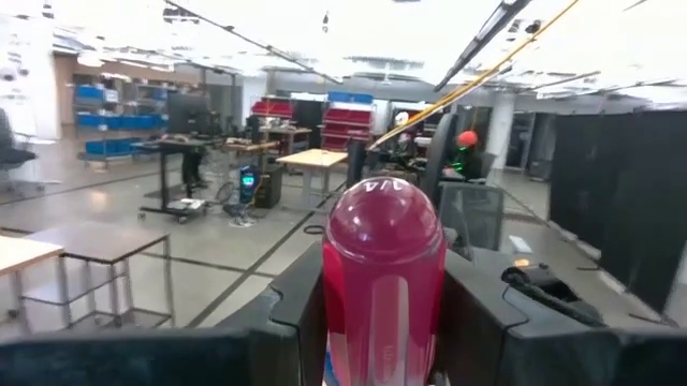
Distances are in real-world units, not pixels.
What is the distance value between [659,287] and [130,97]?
700.3 centimetres

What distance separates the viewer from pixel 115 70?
17.668 feet

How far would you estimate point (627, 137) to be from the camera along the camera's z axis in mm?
3445

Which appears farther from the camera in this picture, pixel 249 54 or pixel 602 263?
pixel 249 54

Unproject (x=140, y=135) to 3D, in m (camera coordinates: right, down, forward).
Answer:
(-3.362, -0.988, 5.614)

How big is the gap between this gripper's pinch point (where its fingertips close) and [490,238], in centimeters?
266.7

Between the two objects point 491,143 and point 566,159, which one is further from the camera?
point 491,143

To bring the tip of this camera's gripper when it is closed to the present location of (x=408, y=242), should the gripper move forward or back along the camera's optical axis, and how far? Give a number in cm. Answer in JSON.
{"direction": "back", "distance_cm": 3.2}

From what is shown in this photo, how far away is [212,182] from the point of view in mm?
5051

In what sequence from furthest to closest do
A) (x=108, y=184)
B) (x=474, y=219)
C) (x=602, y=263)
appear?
1. (x=108, y=184)
2. (x=602, y=263)
3. (x=474, y=219)

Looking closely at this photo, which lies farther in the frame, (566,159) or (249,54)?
(249,54)

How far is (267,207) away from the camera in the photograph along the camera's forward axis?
195.50 inches

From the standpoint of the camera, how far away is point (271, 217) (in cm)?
461.5

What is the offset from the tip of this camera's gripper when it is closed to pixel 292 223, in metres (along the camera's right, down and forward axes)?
(-0.703, 0.331, 4.349)

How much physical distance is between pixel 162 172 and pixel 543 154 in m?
5.482

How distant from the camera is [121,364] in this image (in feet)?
0.119

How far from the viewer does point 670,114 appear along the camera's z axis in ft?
9.634

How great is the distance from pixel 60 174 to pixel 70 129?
0.766 metres

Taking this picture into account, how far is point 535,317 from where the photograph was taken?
61mm

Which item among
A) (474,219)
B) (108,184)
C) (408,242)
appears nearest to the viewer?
(408,242)

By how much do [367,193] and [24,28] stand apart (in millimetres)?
6259

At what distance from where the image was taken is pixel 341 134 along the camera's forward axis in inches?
231.02

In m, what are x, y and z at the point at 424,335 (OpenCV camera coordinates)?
(0.018, 0.033, 0.082)

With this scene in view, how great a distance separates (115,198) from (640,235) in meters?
5.825

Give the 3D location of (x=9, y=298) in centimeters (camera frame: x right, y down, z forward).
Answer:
(-231.3, 70.3, 236.1)

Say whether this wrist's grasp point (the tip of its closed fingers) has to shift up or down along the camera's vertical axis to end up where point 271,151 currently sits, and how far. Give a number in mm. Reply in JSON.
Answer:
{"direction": "up", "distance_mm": 681}

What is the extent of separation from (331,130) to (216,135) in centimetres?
199.2
